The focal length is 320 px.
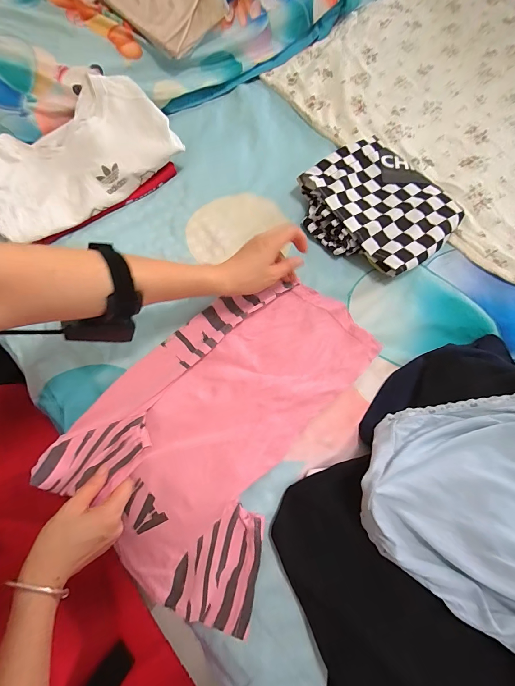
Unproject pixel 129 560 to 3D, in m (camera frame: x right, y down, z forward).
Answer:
(-0.147, 0.250, 0.364)

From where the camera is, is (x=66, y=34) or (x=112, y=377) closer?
(x=112, y=377)

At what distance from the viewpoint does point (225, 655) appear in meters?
0.332

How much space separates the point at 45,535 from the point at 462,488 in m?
0.416

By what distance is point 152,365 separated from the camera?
40.0 centimetres

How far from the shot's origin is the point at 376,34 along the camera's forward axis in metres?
0.722

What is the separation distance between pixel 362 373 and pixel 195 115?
0.571m

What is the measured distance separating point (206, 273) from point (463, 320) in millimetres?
365

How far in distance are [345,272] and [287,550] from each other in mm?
375

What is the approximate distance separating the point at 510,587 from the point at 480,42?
1.053 meters

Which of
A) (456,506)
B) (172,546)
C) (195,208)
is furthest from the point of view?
(195,208)

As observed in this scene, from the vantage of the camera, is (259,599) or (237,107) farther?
(237,107)

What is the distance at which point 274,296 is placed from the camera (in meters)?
0.442

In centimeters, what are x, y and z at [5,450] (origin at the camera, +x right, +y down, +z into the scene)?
(-35.3, 15.1, 44.4)

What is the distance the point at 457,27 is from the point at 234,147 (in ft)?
2.212

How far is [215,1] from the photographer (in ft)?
1.877

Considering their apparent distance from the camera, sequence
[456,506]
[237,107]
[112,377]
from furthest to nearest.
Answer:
[237,107] → [112,377] → [456,506]

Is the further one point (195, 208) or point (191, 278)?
point (195, 208)

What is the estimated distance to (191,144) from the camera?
56.2cm

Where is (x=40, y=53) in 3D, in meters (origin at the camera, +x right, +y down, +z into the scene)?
(-0.347, -0.463, 0.508)

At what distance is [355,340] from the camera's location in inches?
16.84

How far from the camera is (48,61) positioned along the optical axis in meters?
0.509

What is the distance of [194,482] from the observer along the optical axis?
36.2 centimetres
